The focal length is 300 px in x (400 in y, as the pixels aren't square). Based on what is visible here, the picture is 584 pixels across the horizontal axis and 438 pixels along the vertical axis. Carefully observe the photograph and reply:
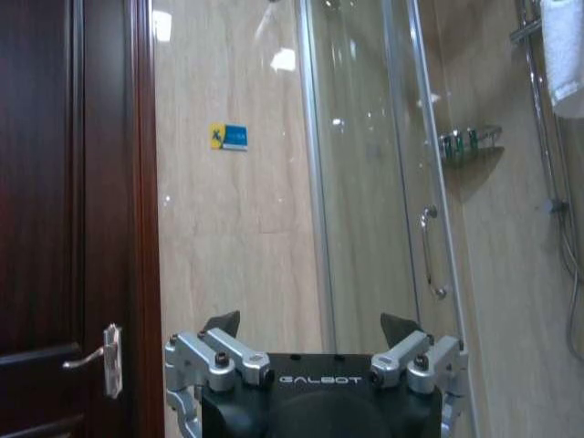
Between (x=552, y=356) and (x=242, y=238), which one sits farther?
(x=552, y=356)

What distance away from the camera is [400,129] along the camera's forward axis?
72.5 cm

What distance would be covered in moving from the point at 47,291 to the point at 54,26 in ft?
1.902

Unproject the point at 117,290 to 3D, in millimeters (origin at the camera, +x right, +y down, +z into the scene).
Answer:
(-513, 150, 840)

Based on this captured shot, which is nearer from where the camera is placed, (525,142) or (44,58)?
(44,58)

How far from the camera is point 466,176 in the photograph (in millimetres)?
1403

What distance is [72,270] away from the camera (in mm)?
804

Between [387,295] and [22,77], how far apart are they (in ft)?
3.587

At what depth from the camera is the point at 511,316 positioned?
123.2 centimetres

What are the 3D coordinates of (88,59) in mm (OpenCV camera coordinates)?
(-630, -365, 885)

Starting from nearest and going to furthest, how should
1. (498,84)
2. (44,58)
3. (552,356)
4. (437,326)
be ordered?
(437,326), (44,58), (552,356), (498,84)

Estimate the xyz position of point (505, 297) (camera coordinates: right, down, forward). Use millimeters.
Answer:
(896, 248, 1250)

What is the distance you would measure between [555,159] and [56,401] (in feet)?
5.591

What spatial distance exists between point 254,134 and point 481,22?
1137mm

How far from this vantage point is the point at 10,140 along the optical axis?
78.7 centimetres

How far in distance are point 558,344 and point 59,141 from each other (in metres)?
1.750

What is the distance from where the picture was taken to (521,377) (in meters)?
1.197

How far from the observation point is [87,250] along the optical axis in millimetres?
823

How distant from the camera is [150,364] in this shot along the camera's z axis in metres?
0.754

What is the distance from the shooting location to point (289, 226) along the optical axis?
99.2 centimetres

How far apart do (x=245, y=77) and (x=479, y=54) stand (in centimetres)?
108.5

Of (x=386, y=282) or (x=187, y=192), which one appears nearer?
(x=386, y=282)

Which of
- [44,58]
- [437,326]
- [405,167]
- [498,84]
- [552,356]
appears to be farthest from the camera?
[498,84]
